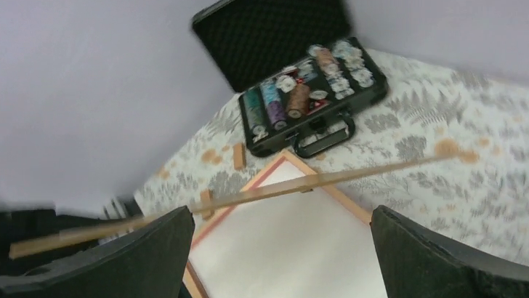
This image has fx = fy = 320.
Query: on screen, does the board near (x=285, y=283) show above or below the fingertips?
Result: Below
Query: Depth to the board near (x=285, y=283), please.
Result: About 55.0 cm
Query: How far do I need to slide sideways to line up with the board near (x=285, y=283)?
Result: Right by 0.5 cm
